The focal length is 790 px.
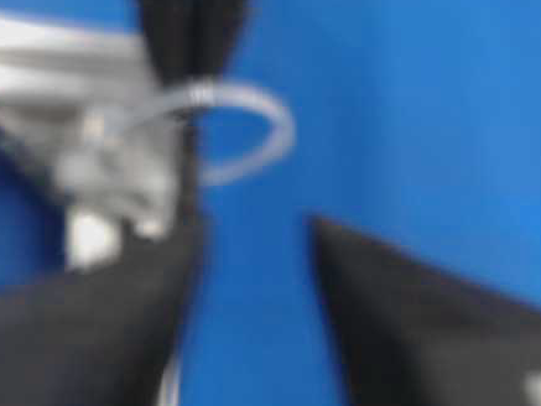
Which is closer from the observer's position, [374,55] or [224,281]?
[224,281]

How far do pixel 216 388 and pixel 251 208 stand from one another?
0.208 ft

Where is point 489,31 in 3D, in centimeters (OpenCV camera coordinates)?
(9.3, -7.3, 33.7)

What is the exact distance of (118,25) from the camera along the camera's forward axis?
293mm

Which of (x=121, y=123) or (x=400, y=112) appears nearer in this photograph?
(x=121, y=123)

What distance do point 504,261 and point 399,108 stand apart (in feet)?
0.231

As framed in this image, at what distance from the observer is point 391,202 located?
0.923ft

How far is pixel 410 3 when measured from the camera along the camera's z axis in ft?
1.099

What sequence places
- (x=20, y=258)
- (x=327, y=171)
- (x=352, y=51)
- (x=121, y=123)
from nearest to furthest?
1. (x=121, y=123)
2. (x=20, y=258)
3. (x=327, y=171)
4. (x=352, y=51)

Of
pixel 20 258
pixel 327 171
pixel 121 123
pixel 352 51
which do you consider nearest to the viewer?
pixel 121 123

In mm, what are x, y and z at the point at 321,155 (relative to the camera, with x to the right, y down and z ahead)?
(18, -17, 285)

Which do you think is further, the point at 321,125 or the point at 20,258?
the point at 321,125

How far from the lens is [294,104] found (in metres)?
0.294

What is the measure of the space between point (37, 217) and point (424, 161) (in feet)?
0.459

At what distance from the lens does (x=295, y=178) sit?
27.7 cm

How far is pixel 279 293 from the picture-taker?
0.832ft

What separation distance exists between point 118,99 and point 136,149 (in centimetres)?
1.7

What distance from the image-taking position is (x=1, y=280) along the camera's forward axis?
0.771 feet

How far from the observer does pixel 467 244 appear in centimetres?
28.0

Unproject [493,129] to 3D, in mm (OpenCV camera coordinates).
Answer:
(87, -29, 310)

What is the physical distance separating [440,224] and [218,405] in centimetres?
10.4

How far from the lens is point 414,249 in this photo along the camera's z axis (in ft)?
0.898

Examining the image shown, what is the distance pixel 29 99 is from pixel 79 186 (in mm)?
39
